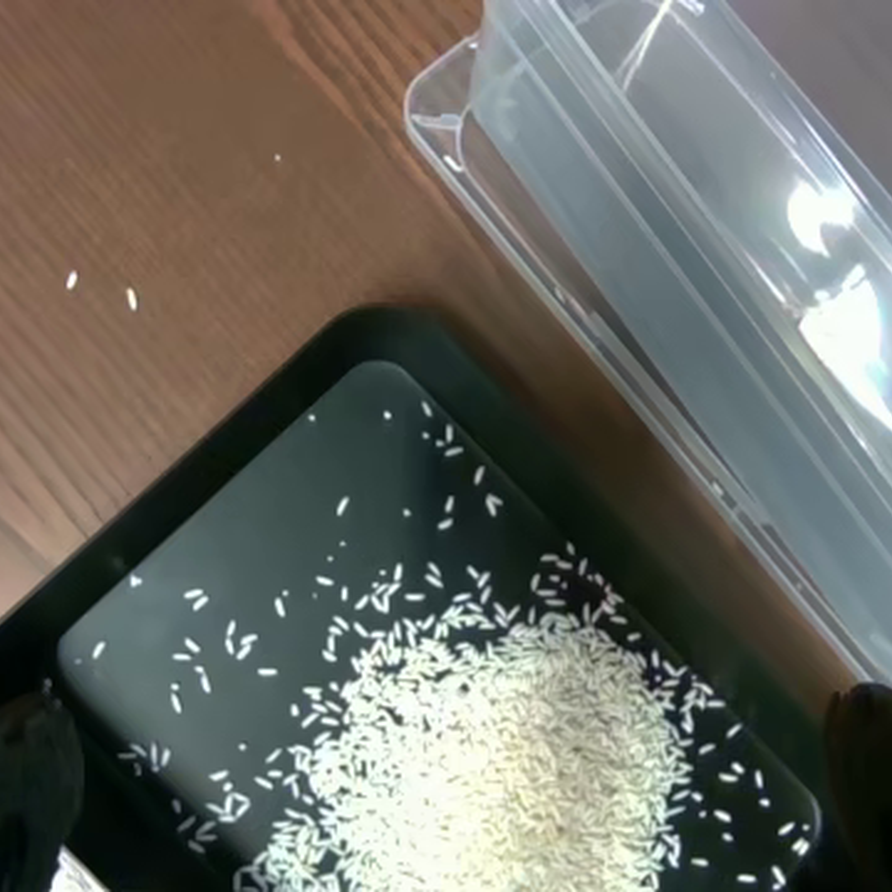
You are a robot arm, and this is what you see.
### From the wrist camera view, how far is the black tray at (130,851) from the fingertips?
Something like 221 millimeters.

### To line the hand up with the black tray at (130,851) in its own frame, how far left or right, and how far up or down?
Move the gripper 104 millimeters to the left and 163 millimeters down.

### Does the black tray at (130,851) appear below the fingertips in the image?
Yes.

